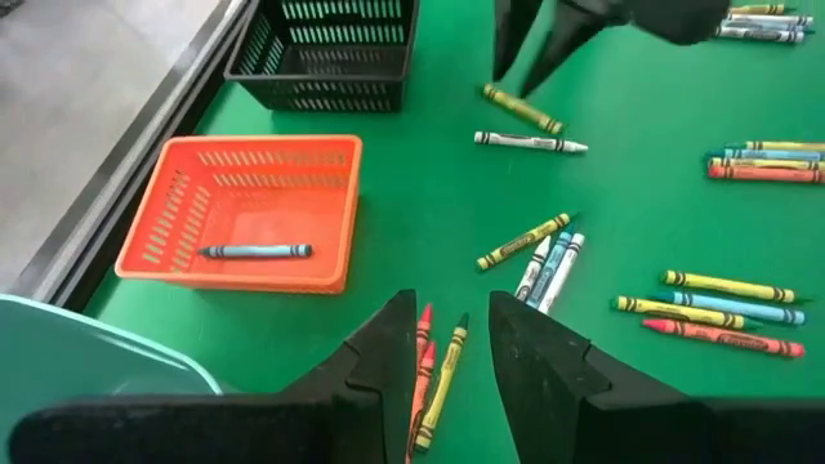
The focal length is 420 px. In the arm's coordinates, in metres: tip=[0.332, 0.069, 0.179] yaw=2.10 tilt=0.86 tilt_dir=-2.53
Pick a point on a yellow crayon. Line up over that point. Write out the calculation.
Yellow crayon: pixel (446, 378)
Where the gripper would land: (459, 403)
Offset right in the picture ≈ -0.008 m
Offset up in the picture ≈ 0.015 m
Picture right, in the arm's axes = (cos(yaw), sin(yaw)) = (cos(2.10), sin(2.10)) = (-0.505, 0.863)
Picture up, in the arm's axes = (-sin(yaw), cos(yaw)) = (-0.863, -0.505)
Move = offset right × picture right + offset up × picture up = -0.008 × (-0.505, 0.863) + 0.015 × (-0.863, -0.505) = (-0.009, -0.014) m
Goal = tip + move = (0.332, 0.069) + (-0.009, -0.014) = (0.323, 0.055) m
Distance to move = √((-0.009)² + (-0.014)²) = 0.017 m
Lined up before moving (within 0.02 m)? 0.017 < 0.02, so yes
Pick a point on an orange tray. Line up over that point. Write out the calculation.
Orange tray: pixel (322, 154)
Where the gripper would land: (459, 403)
Offset right in the picture ≈ -0.094 m
Offset up in the picture ≈ 0.170 m
Picture right, in the arm's axes = (cos(yaw), sin(yaw)) = (cos(2.10), sin(2.10)) = (-0.505, 0.863)
Picture up, in the arm's axes = (-sin(yaw), cos(yaw)) = (-0.863, -0.505)
Move = offset right × picture right + offset up × picture up = -0.094 × (-0.505, 0.863) + 0.170 × (-0.863, -0.505) = (-0.099, -0.167) m
Goal = tip + move = (0.332, 0.069) + (-0.099, -0.167) = (0.233, -0.098) m
Distance to move = √((-0.099)² + (-0.167)²) = 0.194 m
Lined up before moving (within 0.02 m)? 0.194 ≥ 0.02, so no
